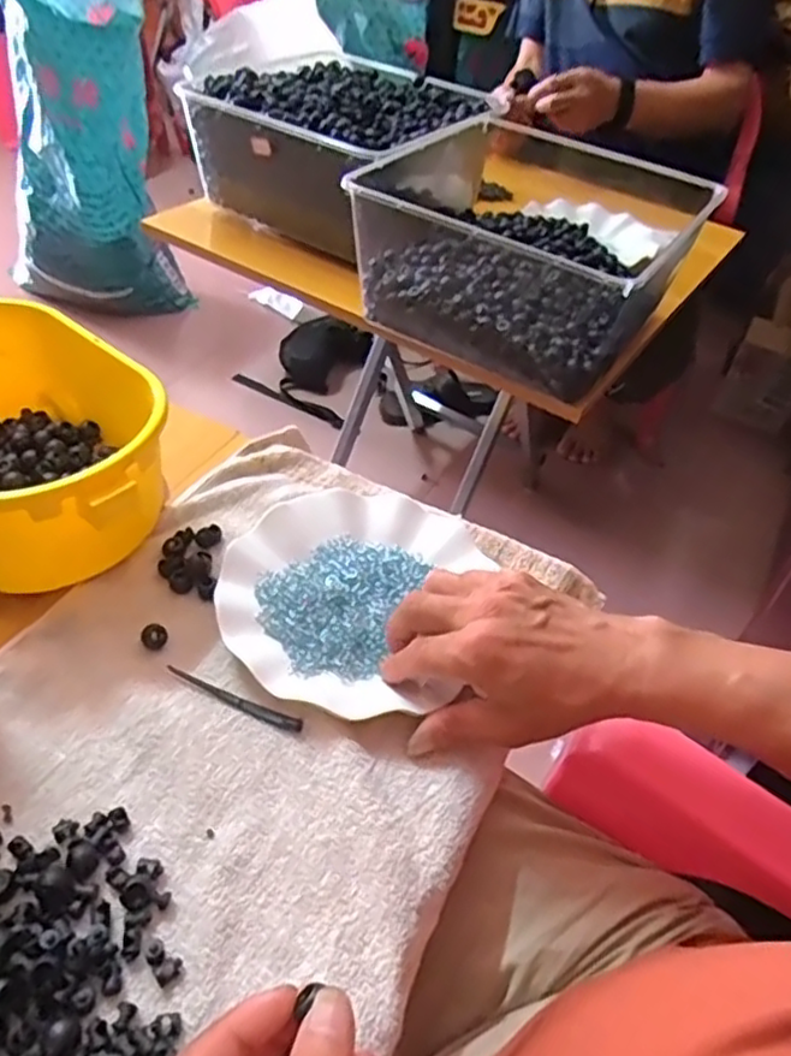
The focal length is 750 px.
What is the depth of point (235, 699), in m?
0.443
